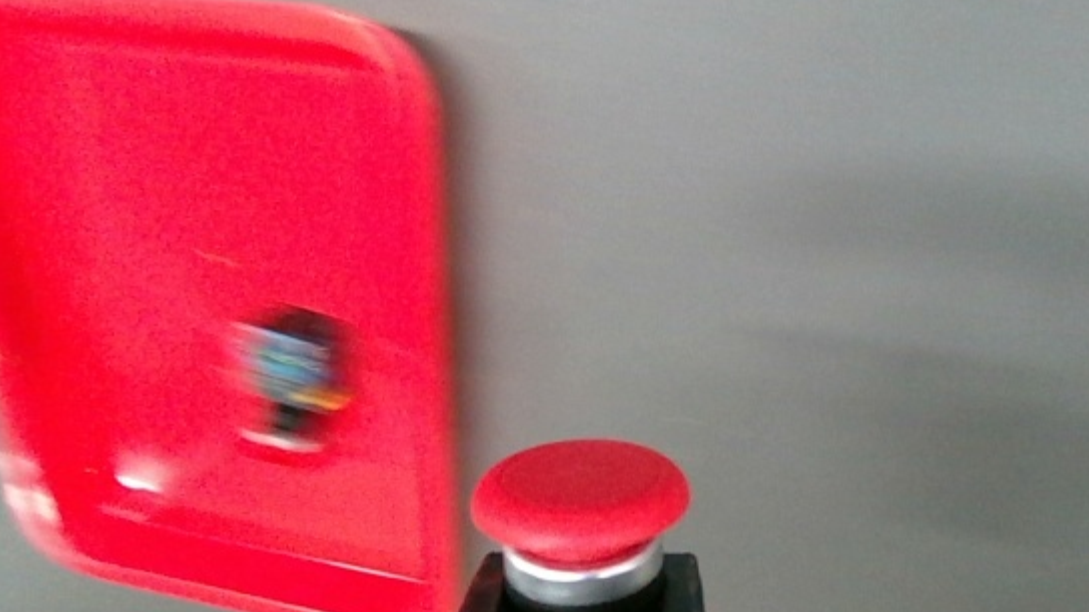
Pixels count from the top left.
Quick one: in the image, is the red-capped button down or up from the red tray at (215, 165)?

down

Relative to the red-capped button, which way is the red tray at (215, 165) in the photo: right or left?

left

Can you tell me if the red-capped button is too wide for a gripper that opens to 70 mm? (yes/no)

No

Looking at the red tray at (215, 165), would the red-capped button have to come closer to the camera or go farther from it to end up there?

farther

